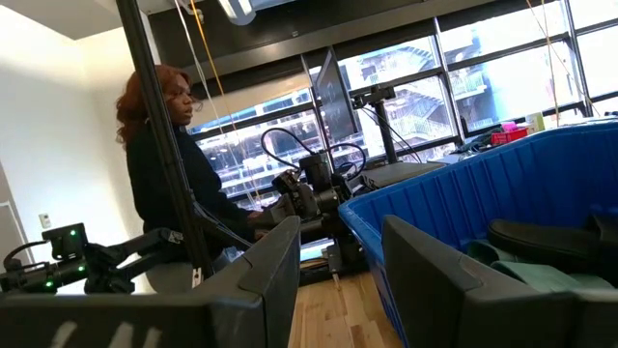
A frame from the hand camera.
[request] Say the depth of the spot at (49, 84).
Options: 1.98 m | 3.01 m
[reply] 3.01 m
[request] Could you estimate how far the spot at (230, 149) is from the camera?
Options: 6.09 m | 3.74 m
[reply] 3.74 m
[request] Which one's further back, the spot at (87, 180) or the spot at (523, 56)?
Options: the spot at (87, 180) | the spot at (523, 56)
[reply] the spot at (523, 56)
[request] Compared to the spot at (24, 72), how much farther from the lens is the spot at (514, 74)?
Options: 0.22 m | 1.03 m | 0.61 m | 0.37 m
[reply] 1.03 m
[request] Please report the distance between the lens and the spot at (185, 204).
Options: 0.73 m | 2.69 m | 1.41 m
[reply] 0.73 m
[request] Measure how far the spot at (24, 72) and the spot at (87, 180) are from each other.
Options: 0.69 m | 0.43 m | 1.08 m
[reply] 1.08 m
